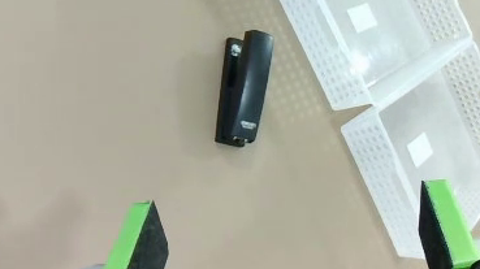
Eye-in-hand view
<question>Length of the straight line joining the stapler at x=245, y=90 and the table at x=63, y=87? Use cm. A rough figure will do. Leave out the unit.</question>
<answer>17</answer>
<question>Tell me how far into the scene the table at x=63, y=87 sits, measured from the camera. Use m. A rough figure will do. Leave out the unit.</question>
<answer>0.41</answer>
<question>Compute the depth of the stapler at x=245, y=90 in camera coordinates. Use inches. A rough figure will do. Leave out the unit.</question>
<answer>18</answer>
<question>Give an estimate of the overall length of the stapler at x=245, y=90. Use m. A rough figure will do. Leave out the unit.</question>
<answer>0.12</answer>
